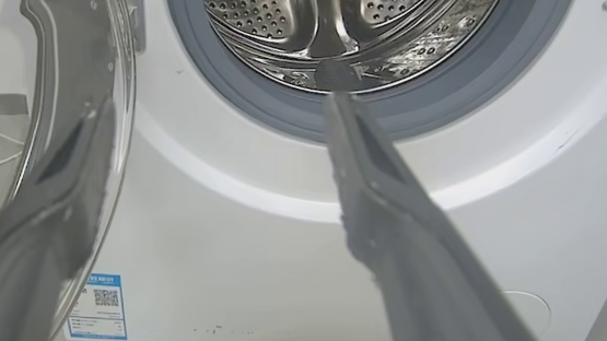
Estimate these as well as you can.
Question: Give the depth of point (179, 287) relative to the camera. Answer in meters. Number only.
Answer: 0.605

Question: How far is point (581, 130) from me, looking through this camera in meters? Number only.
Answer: 0.517

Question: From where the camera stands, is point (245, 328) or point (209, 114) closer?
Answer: point (209, 114)

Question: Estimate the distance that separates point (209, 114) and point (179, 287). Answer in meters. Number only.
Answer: 0.215

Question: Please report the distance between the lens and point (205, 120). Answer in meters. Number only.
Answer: 0.502

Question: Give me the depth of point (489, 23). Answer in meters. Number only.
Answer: 0.500

